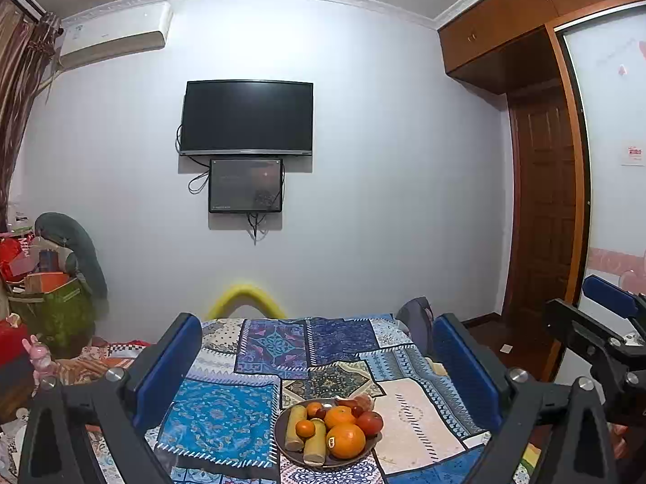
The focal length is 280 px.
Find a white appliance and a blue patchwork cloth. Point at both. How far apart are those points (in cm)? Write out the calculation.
White appliance: at (129, 32), depth ≈ 103.6 cm
Blue patchwork cloth: at (338, 339), depth ≈ 81.3 cm
Difference across the image ≈ 194.2 cm
Depth difference = 103.6 − 81.3 = 22.3 cm
Distance = √(difference across the image² + depth difference²) = √(194.2² + 22.3²) = 195.5 cm
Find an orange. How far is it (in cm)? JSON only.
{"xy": [345, 439], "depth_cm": 36.7}
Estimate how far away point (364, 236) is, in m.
1.680
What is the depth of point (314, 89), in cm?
150.6
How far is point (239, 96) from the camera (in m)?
1.347
